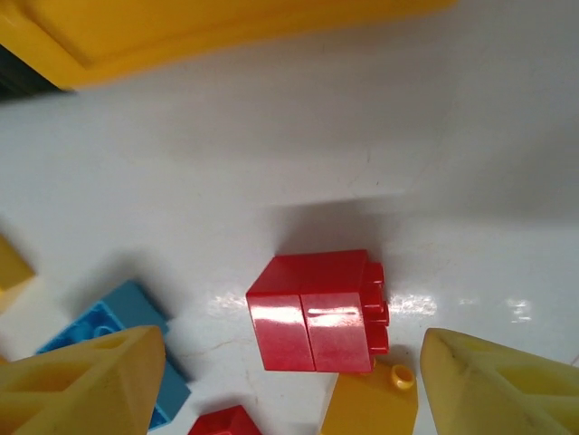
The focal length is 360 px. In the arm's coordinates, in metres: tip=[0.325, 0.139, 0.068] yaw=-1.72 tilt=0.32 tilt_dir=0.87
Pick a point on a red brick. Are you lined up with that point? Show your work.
Red brick: at (317, 308)
Where the gripper would land: (310, 304)
Error right in the image ~ 0.001 m
Error up in the image ~ -0.001 m
Image right, in the arm's axes = (cos(yaw), sin(yaw)) = (cos(-1.72), sin(-1.72)) = (-0.149, -0.989)
Image up, in the arm's axes = (-sin(yaw), cos(yaw)) = (0.989, -0.149)
Move = error right * image right + error up * image up = 0.001 * (-0.149, -0.989) + (-0.001) * (0.989, -0.149) = (-0.001, -0.001) m
Goal = tip + move = (0.325, 0.139) + (-0.001, -0.001) = (0.324, 0.138) m
Distance to move = sqrt((-0.001)**2 + (-0.001)**2) = 0.001 m
Lined up (within 0.02 m)? 0.001 < 0.02, so yes
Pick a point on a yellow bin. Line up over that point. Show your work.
Yellow bin: at (226, 27)
Where the gripper would land: (310, 304)
Error right in the image ~ -0.024 m
Error up in the image ~ 0.080 m
Image right, in the arm's axes = (cos(yaw), sin(yaw)) = (cos(-1.72), sin(-1.72)) = (-0.149, -0.989)
Image up, in the arm's axes = (-sin(yaw), cos(yaw)) = (0.989, -0.149)
Move = error right * image right + error up * image up = -0.024 * (-0.149, -0.989) + 0.080 * (0.989, -0.149) = (0.083, 0.012) m
Goal = tip + move = (0.325, 0.139) + (0.083, 0.012) = (0.408, 0.151) m
Distance to move = sqrt(0.083**2 + 0.012**2) = 0.084 m
Lined up before the move (within 0.02 m)? 0.084 >= 0.02, so no
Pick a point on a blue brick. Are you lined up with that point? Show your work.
Blue brick: at (136, 306)
Where the gripper would land: (310, 304)
Error right in the image ~ -0.087 m
Error up in the image ~ -0.027 m
Image right, in the arm's axes = (cos(yaw), sin(yaw)) = (cos(-1.72), sin(-1.72)) = (-0.149, -0.989)
Image up, in the arm's axes = (-sin(yaw), cos(yaw)) = (0.989, -0.149)
Move = error right * image right + error up * image up = -0.087 * (-0.149, -0.989) + (-0.027) * (0.989, -0.149) = (-0.014, 0.090) m
Goal = tip + move = (0.325, 0.139) + (-0.014, 0.090) = (0.311, 0.229) m
Distance to move = sqrt((-0.014)**2 + 0.090**2) = 0.091 m
Lined up (within 0.02 m)? 0.091 >= 0.02, so no
